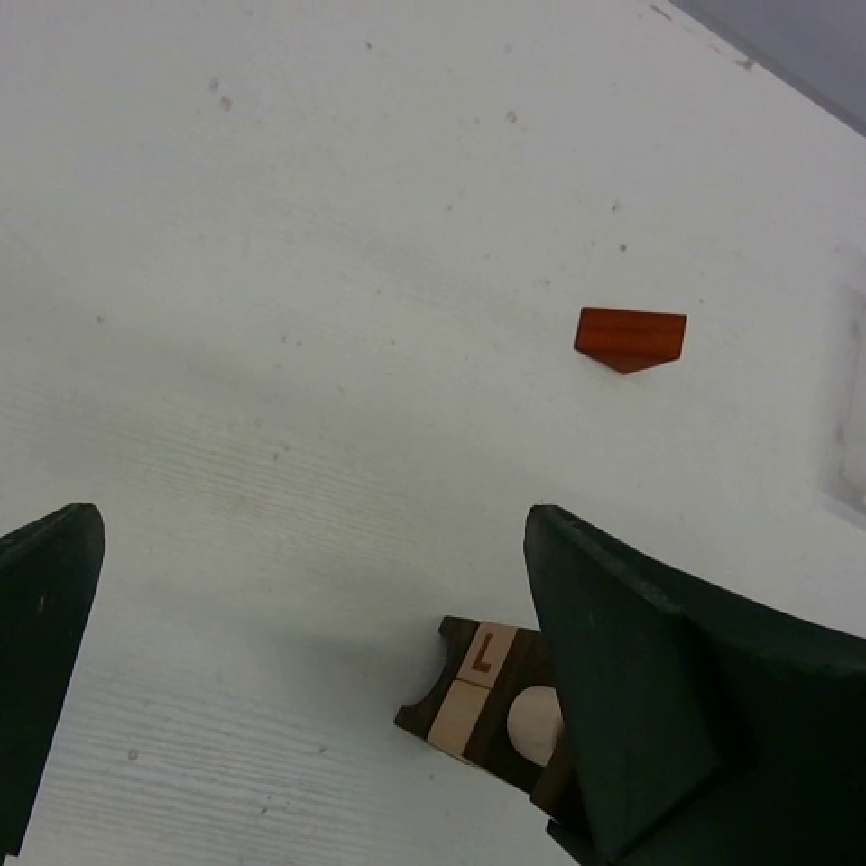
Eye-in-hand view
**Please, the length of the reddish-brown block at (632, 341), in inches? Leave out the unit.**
2.3

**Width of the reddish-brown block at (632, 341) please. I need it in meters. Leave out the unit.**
0.037

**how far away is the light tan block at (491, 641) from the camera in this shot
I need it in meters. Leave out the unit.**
0.320

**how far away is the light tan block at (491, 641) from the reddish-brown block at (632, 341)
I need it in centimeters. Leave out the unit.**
20.6

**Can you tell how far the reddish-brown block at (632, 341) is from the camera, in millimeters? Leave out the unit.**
416

